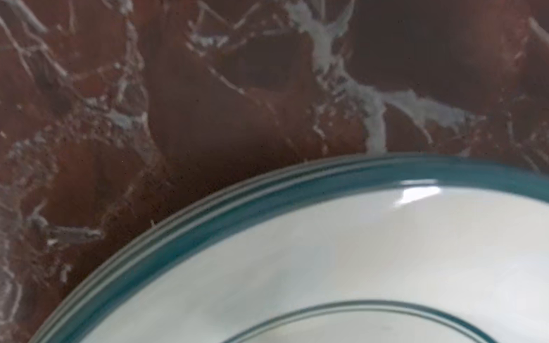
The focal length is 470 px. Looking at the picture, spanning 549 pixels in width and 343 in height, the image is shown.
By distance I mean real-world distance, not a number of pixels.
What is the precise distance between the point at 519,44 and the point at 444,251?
0.202ft

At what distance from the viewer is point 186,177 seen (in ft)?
0.387

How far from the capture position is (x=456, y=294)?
0.390ft

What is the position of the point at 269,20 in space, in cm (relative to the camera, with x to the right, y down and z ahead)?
(-0.3, -3.2, 12.1)

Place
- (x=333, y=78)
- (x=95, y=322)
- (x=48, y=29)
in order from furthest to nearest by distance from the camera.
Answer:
1. (x=333, y=78)
2. (x=48, y=29)
3. (x=95, y=322)

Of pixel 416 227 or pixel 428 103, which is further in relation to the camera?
pixel 428 103

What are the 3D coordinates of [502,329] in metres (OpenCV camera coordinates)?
(0.053, 0.037, 0.127)

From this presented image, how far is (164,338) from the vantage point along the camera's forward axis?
0.301ft

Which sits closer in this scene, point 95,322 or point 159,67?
point 95,322

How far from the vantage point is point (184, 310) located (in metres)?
0.092

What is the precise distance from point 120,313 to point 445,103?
9.9 centimetres

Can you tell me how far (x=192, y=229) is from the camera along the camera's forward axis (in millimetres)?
88

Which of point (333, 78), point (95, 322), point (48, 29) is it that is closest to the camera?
point (95, 322)

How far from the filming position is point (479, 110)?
14.5cm

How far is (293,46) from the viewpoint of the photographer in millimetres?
124

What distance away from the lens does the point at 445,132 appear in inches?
5.60

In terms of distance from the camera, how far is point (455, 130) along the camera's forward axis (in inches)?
5.64

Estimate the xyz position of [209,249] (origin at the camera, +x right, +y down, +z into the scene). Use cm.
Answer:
(-1.2, 1.4, 8.8)

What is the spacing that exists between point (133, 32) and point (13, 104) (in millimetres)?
31

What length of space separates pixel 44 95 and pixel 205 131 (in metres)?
0.039

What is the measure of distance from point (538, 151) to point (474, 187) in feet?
0.190
